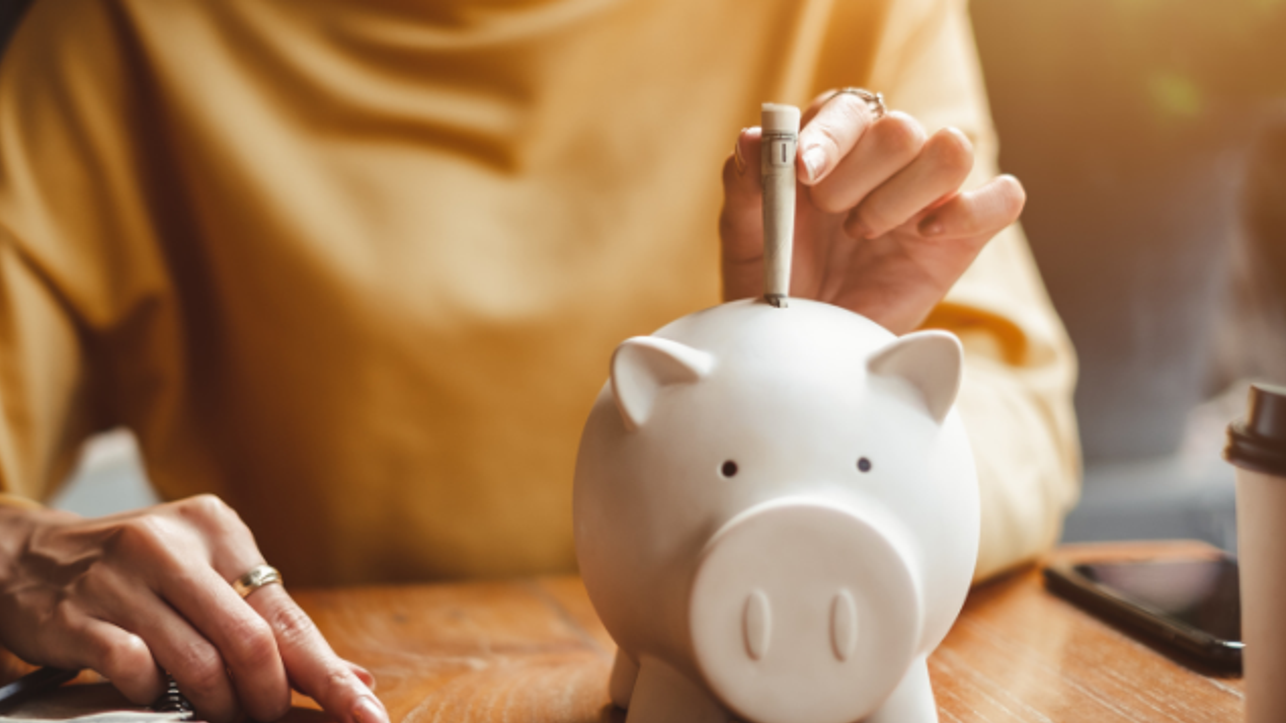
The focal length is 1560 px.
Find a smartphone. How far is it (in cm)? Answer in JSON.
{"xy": [1163, 600], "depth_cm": 66.5}
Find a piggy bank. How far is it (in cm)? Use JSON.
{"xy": [776, 527], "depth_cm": 45.1}
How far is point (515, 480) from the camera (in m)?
0.884
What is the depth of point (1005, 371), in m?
0.795
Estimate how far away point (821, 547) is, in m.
0.453
